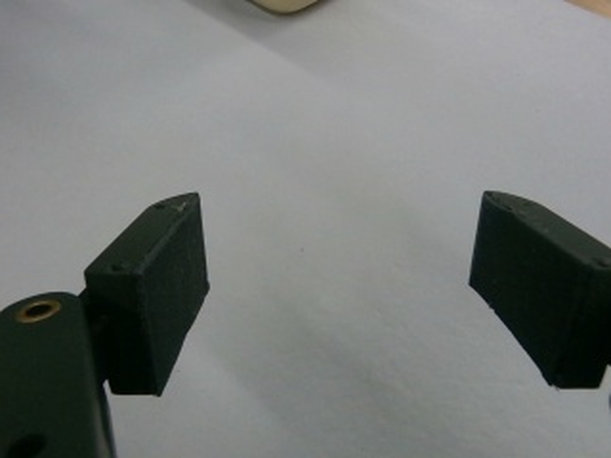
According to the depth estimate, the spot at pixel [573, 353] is 74 mm from the camera.
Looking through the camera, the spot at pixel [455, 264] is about 178 mm away.
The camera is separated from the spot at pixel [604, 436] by 142 mm.
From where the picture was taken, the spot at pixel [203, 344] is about 151 mm away.
